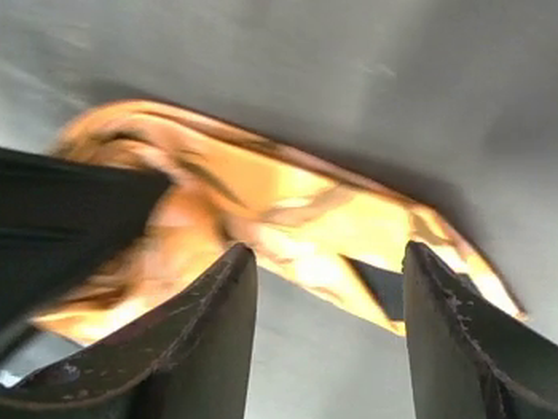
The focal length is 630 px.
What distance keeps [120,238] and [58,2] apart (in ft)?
0.25

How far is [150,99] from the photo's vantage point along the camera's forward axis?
208 millimetres

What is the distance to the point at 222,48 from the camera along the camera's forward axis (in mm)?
175

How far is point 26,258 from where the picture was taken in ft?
0.61

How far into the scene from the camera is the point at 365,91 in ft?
0.53

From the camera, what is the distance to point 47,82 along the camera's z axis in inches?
9.07

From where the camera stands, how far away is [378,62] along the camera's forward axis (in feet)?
0.50

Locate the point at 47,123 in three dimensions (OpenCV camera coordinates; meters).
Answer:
(-0.089, -0.034, 0.250)

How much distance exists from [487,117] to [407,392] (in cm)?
15.4

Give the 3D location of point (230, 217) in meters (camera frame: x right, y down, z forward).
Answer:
(-0.016, 0.002, 0.217)

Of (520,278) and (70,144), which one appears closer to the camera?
(520,278)

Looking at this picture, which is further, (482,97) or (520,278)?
(520,278)

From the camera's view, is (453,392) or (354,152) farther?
(354,152)

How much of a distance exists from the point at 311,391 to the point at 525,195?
0.18m

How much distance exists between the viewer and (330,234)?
19.7 centimetres

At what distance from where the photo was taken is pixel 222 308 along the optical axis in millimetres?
104

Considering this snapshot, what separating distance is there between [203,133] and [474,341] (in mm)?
130

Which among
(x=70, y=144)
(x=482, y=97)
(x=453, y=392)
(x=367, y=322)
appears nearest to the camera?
(x=453, y=392)

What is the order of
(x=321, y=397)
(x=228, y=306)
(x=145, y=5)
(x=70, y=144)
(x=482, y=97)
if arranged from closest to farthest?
(x=228, y=306) < (x=482, y=97) < (x=145, y=5) < (x=70, y=144) < (x=321, y=397)

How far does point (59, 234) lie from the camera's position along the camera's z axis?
19.1 centimetres

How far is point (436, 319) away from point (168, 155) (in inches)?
5.23

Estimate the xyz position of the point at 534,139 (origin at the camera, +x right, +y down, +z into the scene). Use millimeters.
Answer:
(62, -17, 145)

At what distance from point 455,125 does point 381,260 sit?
0.184ft
